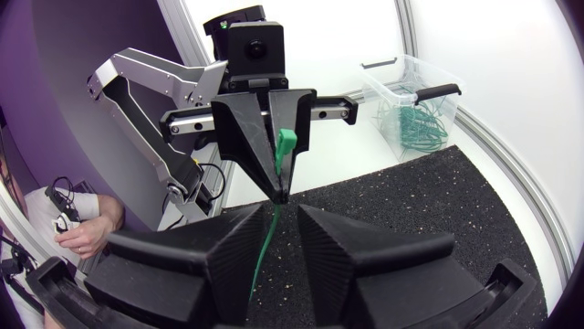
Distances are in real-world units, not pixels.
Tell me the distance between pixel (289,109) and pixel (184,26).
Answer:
24.6 inches
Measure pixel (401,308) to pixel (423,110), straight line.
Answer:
18.7 inches
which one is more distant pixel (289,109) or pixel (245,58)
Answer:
pixel (245,58)
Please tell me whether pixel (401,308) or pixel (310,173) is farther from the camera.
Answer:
pixel (310,173)
